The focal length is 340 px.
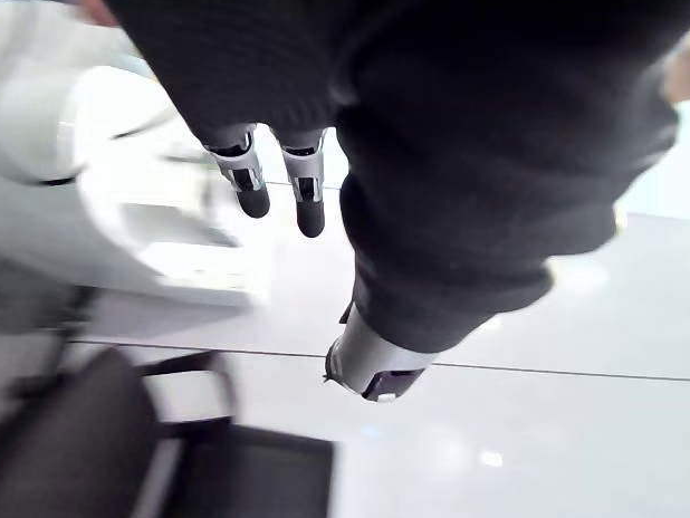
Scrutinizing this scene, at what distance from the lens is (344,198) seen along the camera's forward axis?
0.08 meters

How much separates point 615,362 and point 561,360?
20.0cm

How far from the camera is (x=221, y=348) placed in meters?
0.99

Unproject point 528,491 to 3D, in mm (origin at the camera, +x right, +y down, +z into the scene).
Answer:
(528, 670, 928)

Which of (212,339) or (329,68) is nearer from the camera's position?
(329,68)

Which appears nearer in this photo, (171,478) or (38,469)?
(38,469)

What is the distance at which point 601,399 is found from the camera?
1.04 meters

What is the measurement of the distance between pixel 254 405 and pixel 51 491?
1.518ft

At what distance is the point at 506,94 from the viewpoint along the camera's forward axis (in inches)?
1.85

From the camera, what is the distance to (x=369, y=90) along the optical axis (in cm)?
5.7

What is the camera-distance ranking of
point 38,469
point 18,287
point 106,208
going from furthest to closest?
point 18,287, point 106,208, point 38,469

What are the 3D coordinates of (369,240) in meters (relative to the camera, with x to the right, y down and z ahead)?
(0.006, -0.004, 0.078)

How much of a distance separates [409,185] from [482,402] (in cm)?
112.7

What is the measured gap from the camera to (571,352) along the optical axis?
3.583 ft

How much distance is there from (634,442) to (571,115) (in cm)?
142.8

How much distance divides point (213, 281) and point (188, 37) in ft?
3.14

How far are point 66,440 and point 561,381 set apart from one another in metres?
1.27

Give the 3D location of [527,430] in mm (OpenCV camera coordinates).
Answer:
(555, 521, 989)

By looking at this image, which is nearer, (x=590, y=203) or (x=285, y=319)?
(x=590, y=203)

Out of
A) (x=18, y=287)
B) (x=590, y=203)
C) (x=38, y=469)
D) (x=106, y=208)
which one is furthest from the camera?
(x=18, y=287)

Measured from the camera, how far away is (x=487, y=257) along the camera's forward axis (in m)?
0.07

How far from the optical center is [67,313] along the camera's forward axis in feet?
3.24

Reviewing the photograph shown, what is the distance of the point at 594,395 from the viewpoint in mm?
1046
